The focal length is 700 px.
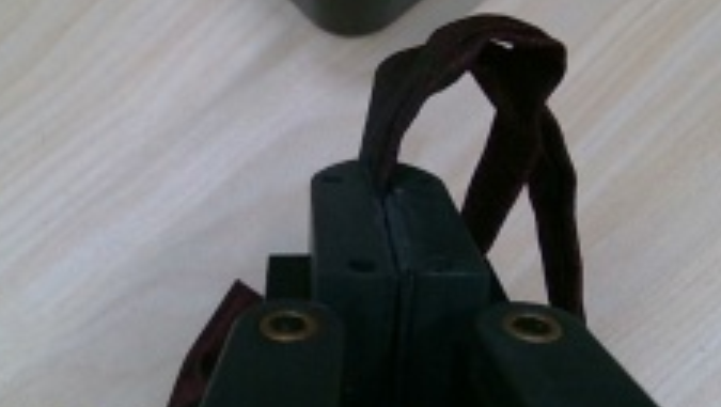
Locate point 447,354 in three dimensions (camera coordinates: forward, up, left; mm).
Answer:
(86, -19, -11)

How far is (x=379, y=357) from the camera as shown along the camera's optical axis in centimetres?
8.7

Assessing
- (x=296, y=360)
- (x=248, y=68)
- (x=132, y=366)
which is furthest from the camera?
(x=248, y=68)

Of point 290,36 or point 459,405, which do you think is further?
point 290,36

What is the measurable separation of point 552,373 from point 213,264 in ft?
0.476

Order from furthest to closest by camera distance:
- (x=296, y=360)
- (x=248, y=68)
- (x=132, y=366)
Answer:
(x=248, y=68) → (x=132, y=366) → (x=296, y=360)

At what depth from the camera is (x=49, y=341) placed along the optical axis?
0.195 meters

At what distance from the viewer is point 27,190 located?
20.7 cm

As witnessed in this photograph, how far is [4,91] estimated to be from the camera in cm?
21.6

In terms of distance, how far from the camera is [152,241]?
0.203 metres

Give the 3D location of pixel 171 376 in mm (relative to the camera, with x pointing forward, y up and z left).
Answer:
(193, -49, 54)

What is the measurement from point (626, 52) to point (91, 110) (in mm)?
167

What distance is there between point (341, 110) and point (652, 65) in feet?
0.315

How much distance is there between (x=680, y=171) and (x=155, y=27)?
0.168 meters

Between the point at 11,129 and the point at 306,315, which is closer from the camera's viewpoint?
the point at 306,315

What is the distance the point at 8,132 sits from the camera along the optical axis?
0.697 ft

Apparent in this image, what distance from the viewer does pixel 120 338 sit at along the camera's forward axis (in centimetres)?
19.6

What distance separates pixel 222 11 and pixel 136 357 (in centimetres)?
11.2

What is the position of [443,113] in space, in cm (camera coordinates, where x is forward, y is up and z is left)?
(21.4, 2.7, -2.5)

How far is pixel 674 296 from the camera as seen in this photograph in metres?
0.199

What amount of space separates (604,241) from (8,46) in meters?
0.196

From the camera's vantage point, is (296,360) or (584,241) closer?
(296,360)

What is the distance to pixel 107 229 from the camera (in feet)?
0.670
